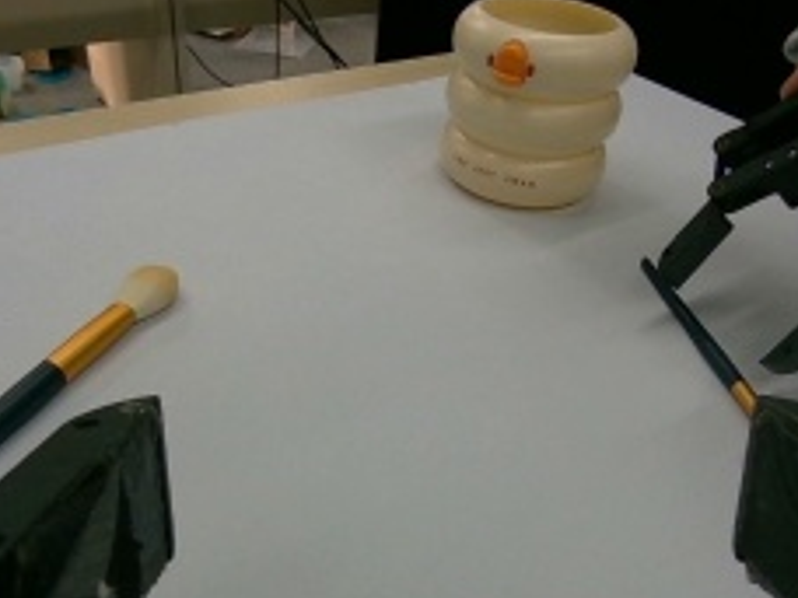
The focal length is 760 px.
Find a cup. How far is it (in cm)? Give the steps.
Position in the image: (540, 43)
Edges: (448, 88), (618, 113)
Span in the image = sqrt((618 - 448)^2 + (113 - 88)^2) = 172 px
Actual span: about 9.7 cm
Distance from the camera = focal length * actual span / span in the image = 760 * 9.7 / 172 = 42.9 cm
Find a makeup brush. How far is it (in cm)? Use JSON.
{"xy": [152, 288], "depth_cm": 33.8}
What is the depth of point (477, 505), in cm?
27.6
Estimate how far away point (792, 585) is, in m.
0.087
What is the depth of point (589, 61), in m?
0.397
